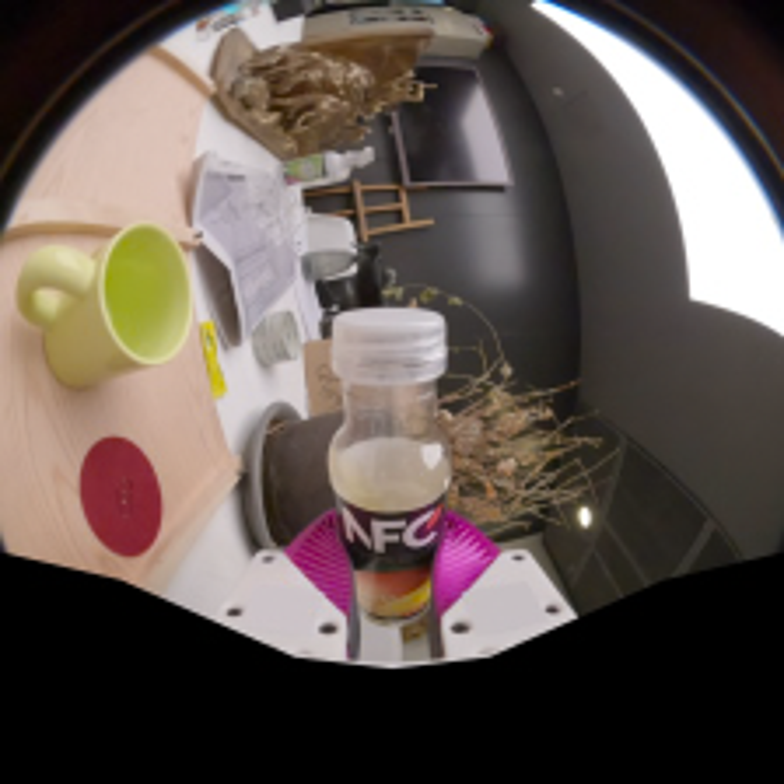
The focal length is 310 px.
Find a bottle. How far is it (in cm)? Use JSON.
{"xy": [390, 467], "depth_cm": 9.5}
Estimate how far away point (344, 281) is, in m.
1.787
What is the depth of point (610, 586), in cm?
186.3
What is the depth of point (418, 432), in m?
0.097
